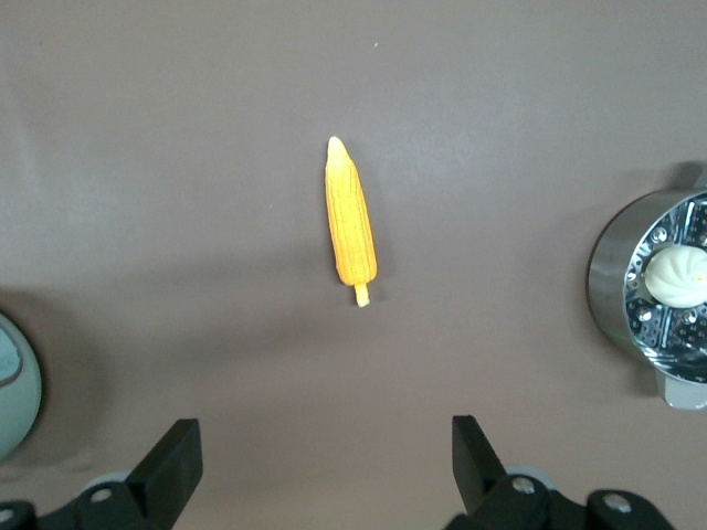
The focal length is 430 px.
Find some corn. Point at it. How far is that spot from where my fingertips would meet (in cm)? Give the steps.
Where the fingertips would meet: at (328, 422), depth ~ 16.4 cm
Corn: at (350, 221), depth ~ 51.8 cm
Forward = object depth - fingertip depth = 51.8 - 16.4 = 35.4 cm
Right of the fingertips ~ 0.4 cm
Down from the fingertips ~ -11.5 cm
Distance = sqrt(forward**2 + right**2 + down**2) = sqrt(35.4**2 + 0.4**2 + (-11.5)**2) = 37.2 cm
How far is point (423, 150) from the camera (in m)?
0.539
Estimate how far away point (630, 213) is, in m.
0.534
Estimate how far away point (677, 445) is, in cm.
60.8
